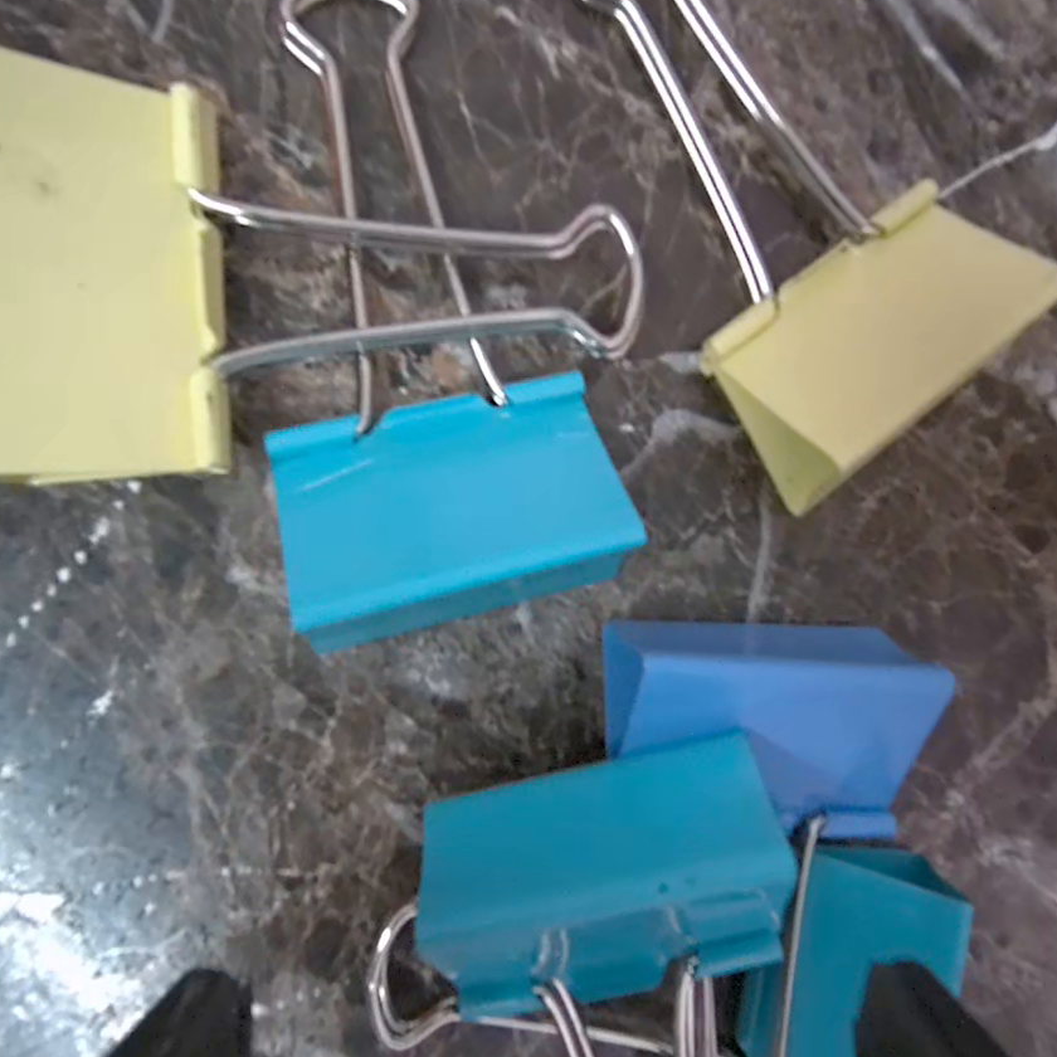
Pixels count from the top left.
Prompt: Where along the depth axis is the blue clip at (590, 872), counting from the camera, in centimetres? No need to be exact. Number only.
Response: 11

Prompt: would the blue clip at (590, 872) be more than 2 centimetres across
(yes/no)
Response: Yes

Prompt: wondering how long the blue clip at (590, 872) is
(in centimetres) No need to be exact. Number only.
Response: 5

